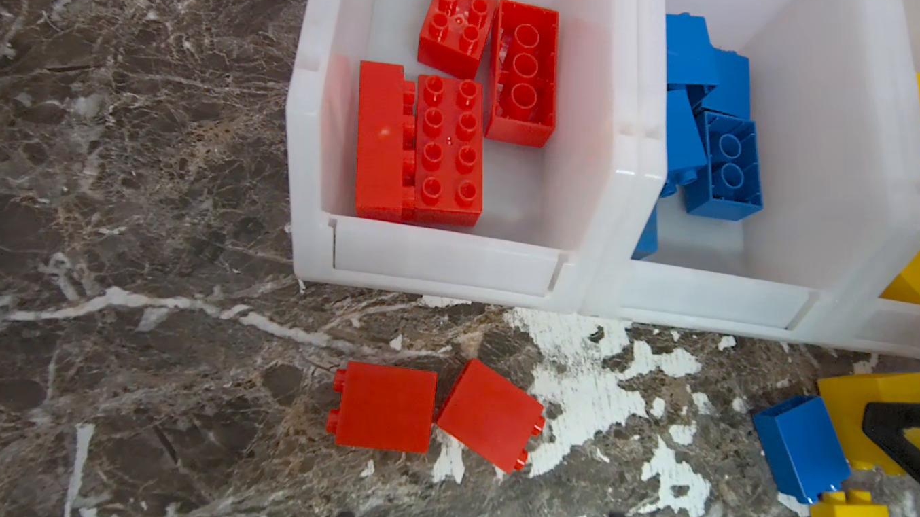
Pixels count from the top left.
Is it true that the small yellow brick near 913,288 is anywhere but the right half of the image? no
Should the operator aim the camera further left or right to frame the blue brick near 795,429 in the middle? right
